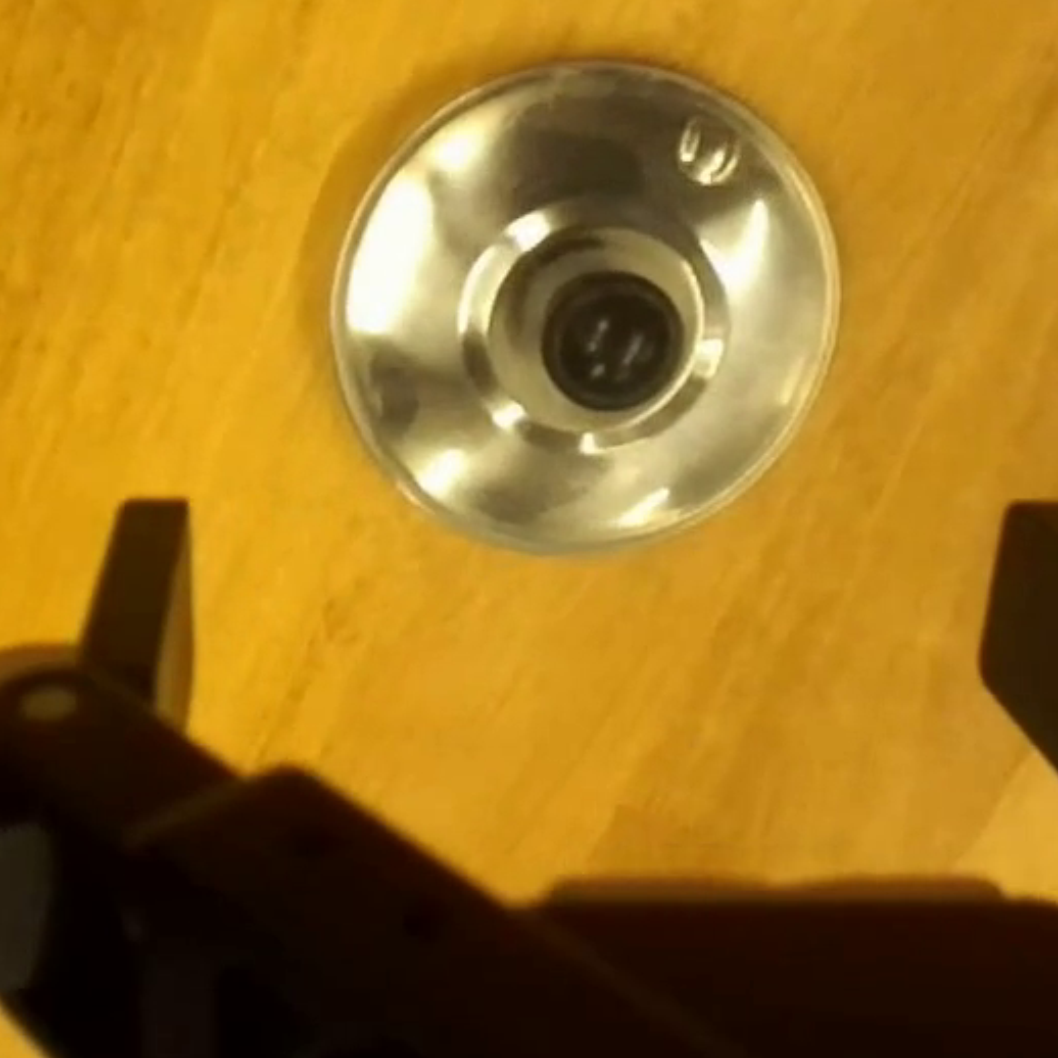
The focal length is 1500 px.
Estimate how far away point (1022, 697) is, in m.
0.155
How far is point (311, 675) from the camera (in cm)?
30.7
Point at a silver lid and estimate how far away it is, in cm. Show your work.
Position in the image: (589, 258)
Edge pixels: (336, 354), (833, 255)
Span in the image = √((833 − 336)² + (354 − 255)²) = 507 px
True span ≈ 9.4 cm
Depth = focal length × true span / span in the image = 1500 × 9.4 / 507 = 27.8 cm
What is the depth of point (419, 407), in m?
0.280
